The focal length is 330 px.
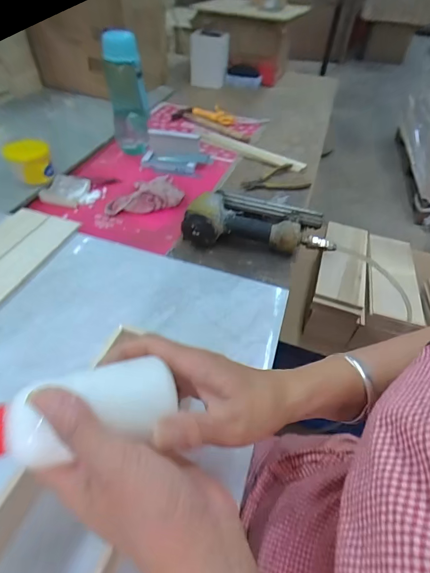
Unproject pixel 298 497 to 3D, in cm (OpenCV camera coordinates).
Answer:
(8.3, 21.0, 32.8)

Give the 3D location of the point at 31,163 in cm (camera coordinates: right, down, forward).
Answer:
(-34.8, -23.4, 62.6)

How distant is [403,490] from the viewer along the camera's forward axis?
0.160 meters

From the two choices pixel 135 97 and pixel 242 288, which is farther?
pixel 135 97

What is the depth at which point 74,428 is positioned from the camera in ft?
0.573

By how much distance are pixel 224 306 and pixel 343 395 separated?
0.230 meters

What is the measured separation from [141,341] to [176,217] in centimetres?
41.1

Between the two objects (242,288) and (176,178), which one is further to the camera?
(176,178)

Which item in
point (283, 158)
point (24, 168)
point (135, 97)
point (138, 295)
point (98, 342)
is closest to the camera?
point (98, 342)

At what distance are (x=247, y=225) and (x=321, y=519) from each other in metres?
0.412

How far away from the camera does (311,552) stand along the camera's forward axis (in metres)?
0.285

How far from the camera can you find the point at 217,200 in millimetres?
575

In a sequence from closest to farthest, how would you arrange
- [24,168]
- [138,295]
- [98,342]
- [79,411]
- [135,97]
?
1. [79,411]
2. [98,342]
3. [138,295]
4. [24,168]
5. [135,97]

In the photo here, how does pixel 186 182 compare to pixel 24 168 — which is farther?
pixel 186 182

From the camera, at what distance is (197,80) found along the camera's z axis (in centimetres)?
153.3

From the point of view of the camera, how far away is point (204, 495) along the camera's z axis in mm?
185

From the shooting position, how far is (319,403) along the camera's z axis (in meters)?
0.260

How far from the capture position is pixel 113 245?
1.781 feet

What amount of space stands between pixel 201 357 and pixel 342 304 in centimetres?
51.5

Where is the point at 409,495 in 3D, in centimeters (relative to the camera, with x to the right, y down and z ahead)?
(9.2, 9.9, 15.6)

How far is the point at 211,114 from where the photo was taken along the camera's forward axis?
3.159 ft

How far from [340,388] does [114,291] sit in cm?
33.5

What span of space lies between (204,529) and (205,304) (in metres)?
0.321
